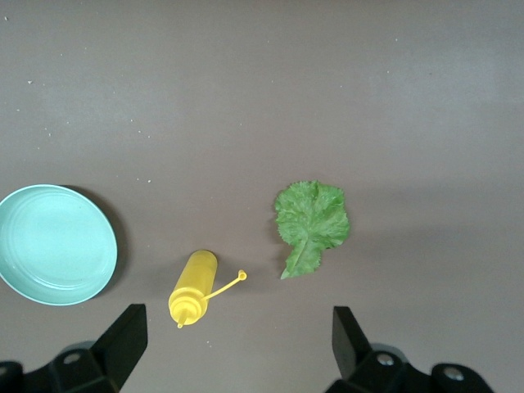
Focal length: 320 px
> Determine which is closer to the fingertips between the yellow squeeze bottle at (191, 294) and the leaf at (312, 217).
the yellow squeeze bottle
